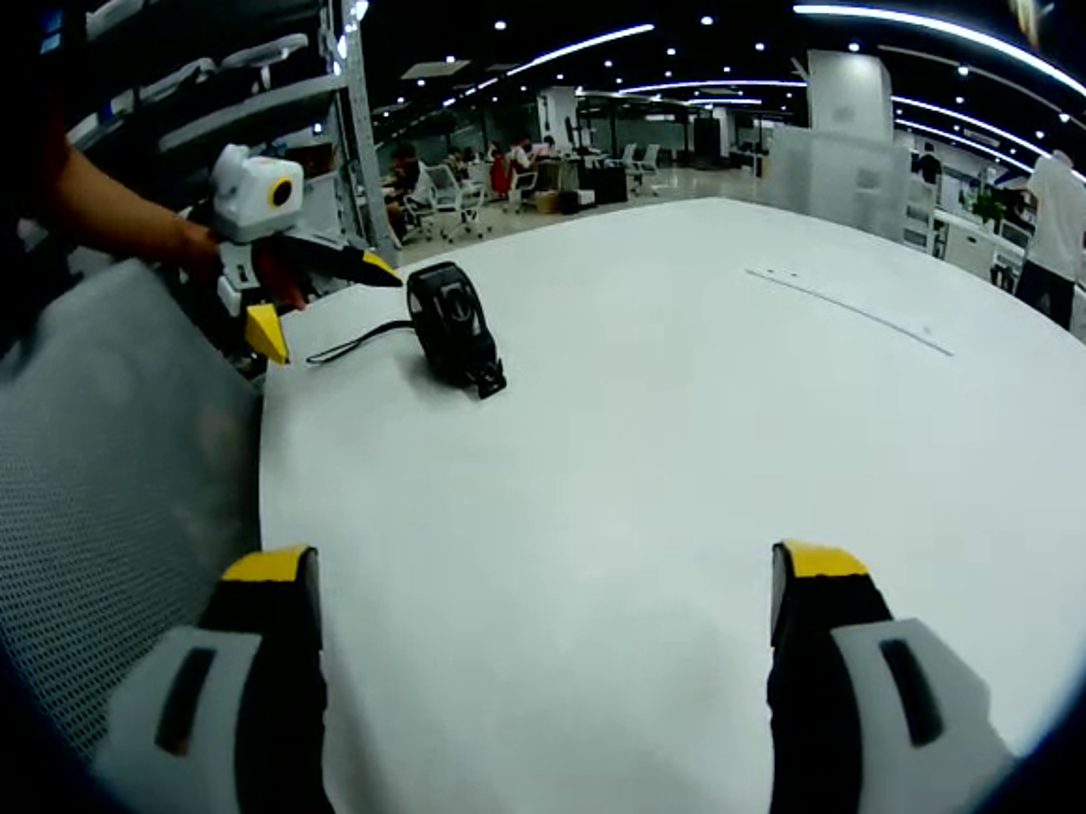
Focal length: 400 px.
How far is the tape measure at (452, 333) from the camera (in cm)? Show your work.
True size ≈ 10.3 cm
Edges: (428, 267), (473, 389)
Size in the image = sqrt((473 - 428)^2 + (389 - 267)^2) = 130 px
Depth = focal length * true size / size in the image = 400 * 10.3 / 130 = 31.7 cm
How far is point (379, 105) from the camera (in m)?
4.663
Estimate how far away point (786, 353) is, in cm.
30.1
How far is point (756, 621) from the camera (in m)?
0.132
